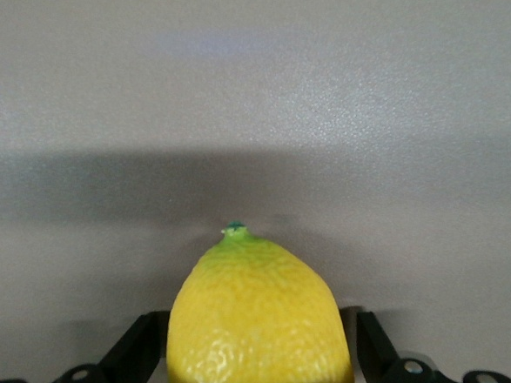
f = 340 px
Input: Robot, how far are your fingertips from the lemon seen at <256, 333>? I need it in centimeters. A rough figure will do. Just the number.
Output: 7
